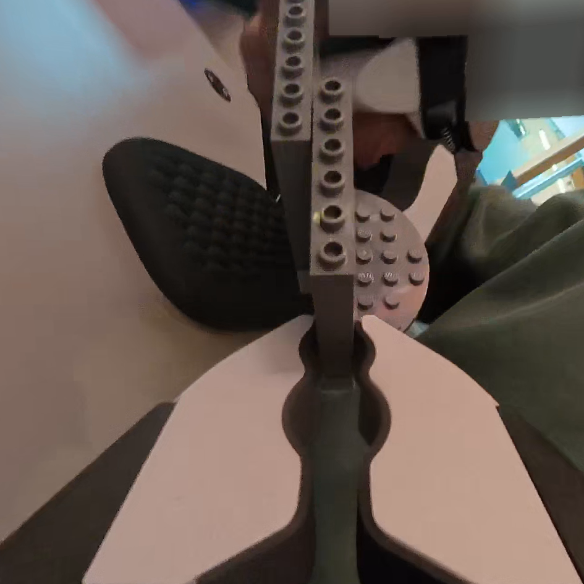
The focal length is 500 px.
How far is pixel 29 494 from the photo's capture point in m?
0.162

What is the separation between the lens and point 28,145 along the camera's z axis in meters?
0.258

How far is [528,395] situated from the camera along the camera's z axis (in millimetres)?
248

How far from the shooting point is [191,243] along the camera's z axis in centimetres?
28.6

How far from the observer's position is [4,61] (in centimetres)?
28.0

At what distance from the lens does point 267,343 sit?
11.2cm

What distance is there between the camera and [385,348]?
107 mm
